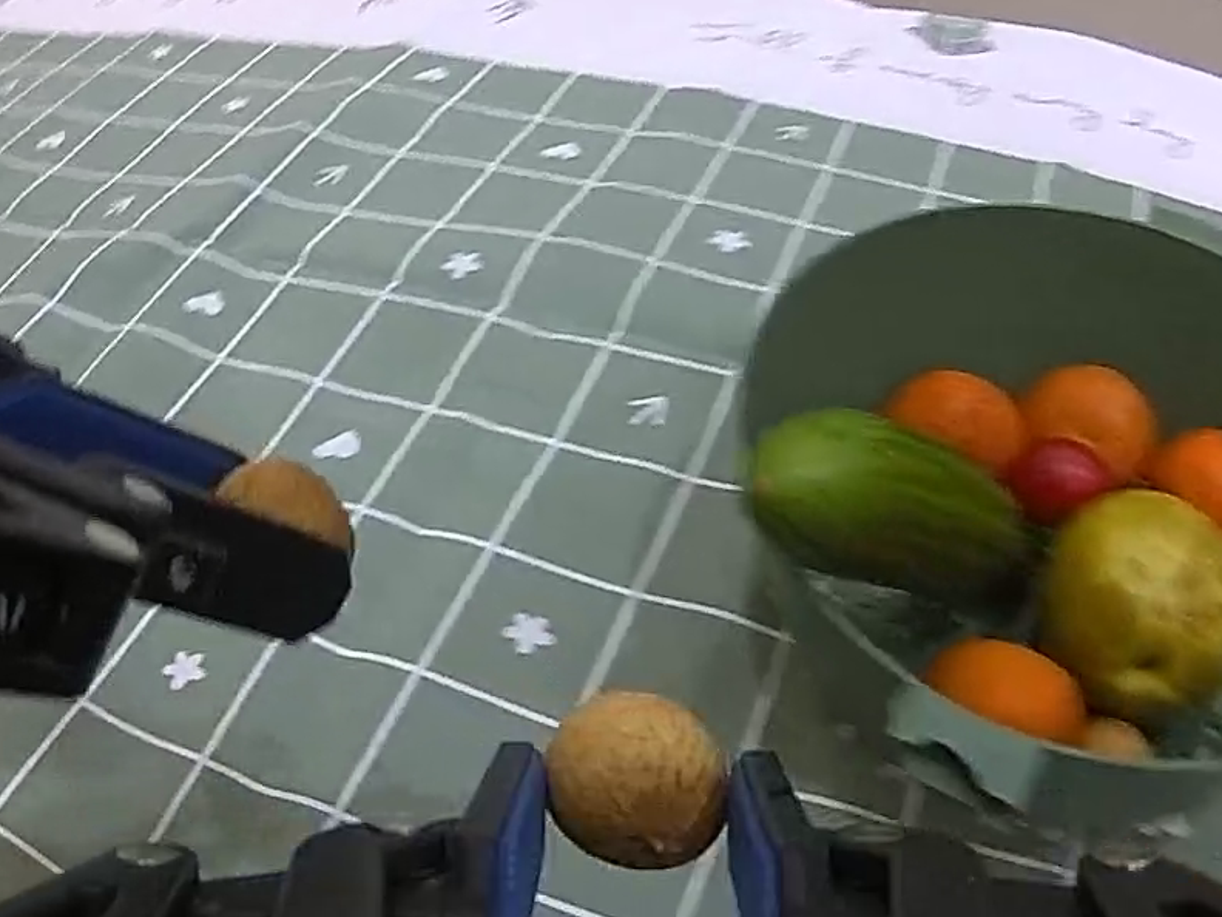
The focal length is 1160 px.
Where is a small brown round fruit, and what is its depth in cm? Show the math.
Pixel: (636, 769)
Opposite edges: (636, 692), (636, 868)
Size in pixels = 868 - 692 = 176 px
Actual size ≈ 2.4 cm
Distance = focal length × actual size / size in pixels = 1160 × 2.4 / 176 = 15.8 cm
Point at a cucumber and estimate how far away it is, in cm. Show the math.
Pixel: (858, 497)
Opposite edges: (873, 582), (908, 431)
Size in pixels = √((908 - 873)² + (582 - 431)²) = 155 px
Actual size ≈ 3.3 cm
Distance = focal length × actual size / size in pixels = 1160 × 3.3 / 155 = 24.7 cm
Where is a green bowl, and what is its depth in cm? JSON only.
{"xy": [1005, 295], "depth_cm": 35.3}
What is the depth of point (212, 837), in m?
0.29
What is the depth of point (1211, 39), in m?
0.61
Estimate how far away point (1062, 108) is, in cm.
54.6
